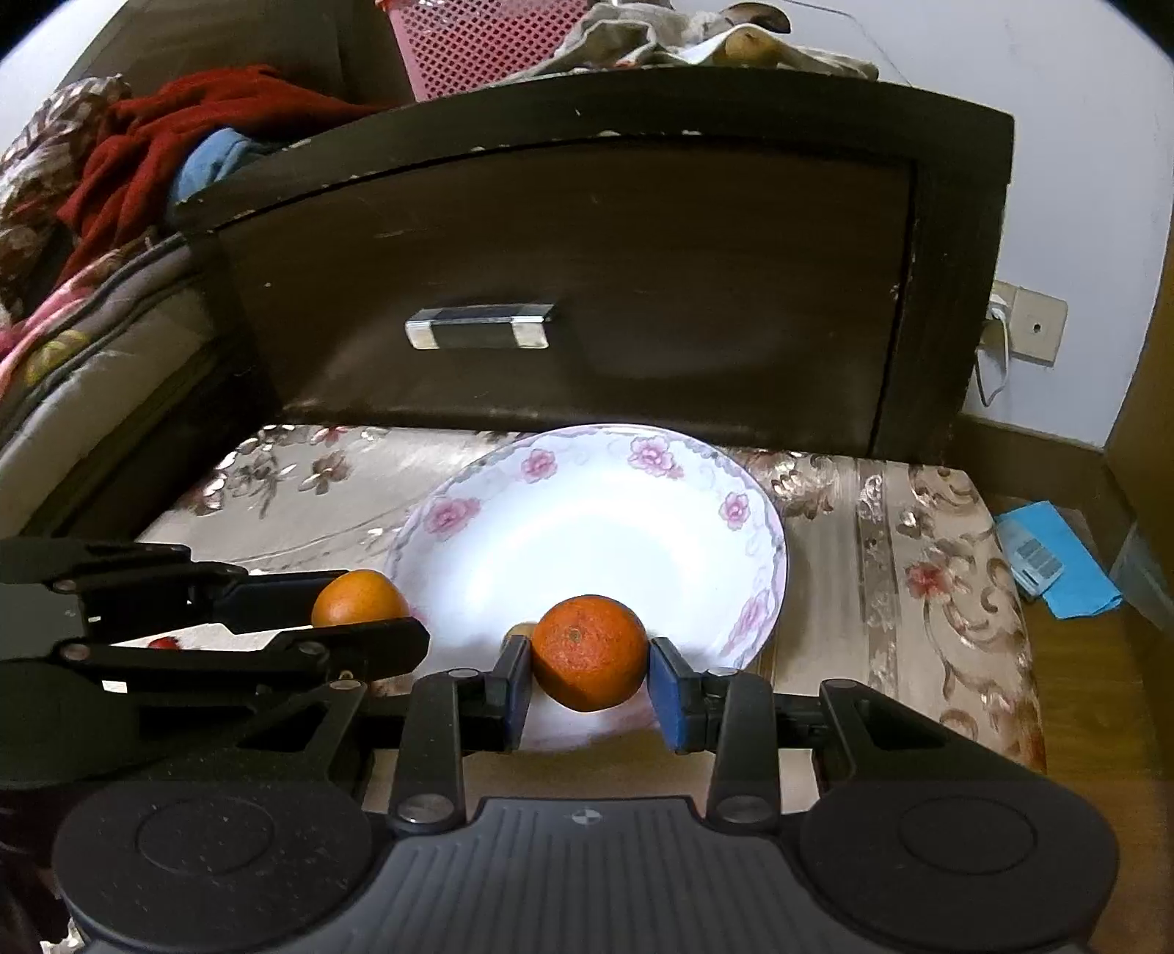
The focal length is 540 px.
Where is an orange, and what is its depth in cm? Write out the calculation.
Pixel: (588, 647)
Opposite edges: (582, 596), (596, 710)
Apparent size = √((596 - 582)² + (710 - 596)²) = 115 px
Real size ≈ 3.0 cm
Distance from the camera = focal length × real size / apparent size = 540 × 3.0 / 115 = 14.1 cm
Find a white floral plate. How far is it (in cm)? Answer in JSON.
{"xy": [646, 518], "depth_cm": 27.4}
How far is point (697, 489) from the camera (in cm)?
26.7
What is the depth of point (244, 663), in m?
0.102
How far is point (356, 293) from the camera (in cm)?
31.1
